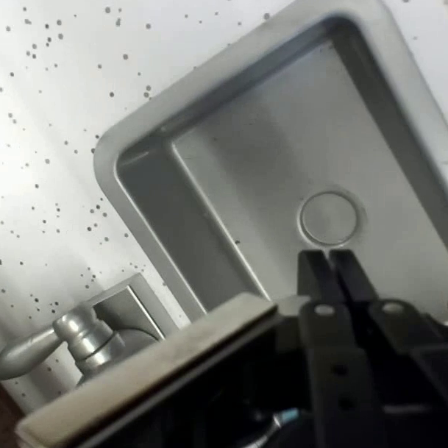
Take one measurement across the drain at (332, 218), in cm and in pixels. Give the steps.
True span ≈ 4.0 cm
Endpoints: (299, 218), (357, 218)
Span in the image = 357 - 299 = 58 px
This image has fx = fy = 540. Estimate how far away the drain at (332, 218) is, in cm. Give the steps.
Depth = focal length · true span / span in the image = 540 · 4.0 / 58 = 37.2 cm
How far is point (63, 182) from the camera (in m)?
0.355
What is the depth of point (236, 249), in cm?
40.1
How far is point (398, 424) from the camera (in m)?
0.092
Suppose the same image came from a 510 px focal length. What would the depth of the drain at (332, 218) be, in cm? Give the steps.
Depth = focal length · true span / span in the image = 510 · 4.0 / 58 = 35.2 cm
